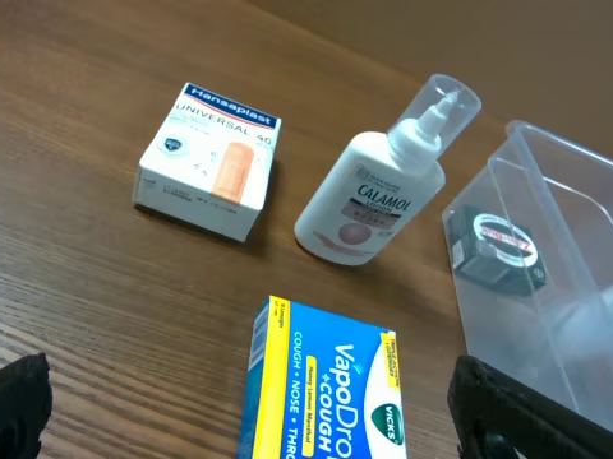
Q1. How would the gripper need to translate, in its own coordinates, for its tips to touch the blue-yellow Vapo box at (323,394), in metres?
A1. 0.036 metres right, 0.089 metres down, 0.076 metres forward.

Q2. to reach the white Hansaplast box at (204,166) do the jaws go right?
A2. No.

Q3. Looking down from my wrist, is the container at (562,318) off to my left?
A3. No.

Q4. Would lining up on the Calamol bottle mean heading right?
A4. Yes.

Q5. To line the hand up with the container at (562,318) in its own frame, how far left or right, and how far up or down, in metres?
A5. 0.169 metres right, 0.068 metres down.

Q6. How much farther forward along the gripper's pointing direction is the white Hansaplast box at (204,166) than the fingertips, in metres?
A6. About 0.184 metres.

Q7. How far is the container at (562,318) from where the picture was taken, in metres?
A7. About 0.222 metres.

